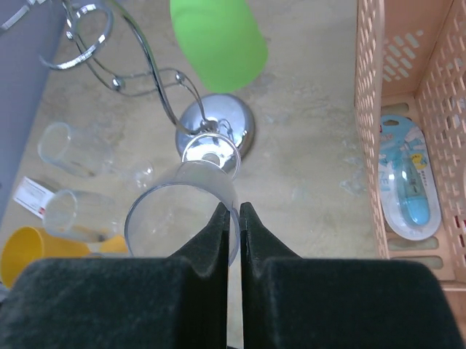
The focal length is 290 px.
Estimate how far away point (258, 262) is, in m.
0.07
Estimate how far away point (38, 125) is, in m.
0.70
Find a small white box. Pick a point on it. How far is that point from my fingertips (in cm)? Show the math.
Where the fingertips would meet: at (235, 208), depth ≈ 15.0 cm
Small white box: at (31, 195), depth ≈ 58.9 cm
Ahead = object depth − fingertip depth = 58.9 − 15.0 = 43.9 cm
Right of the fingertips ≈ -42.9 cm
Down from the fingertips ≈ 2.1 cm
Total distance = √(ahead² + right² + down²) = √(43.9² + (-42.9)² + 2.1²) = 61.4 cm
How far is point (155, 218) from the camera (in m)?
0.15
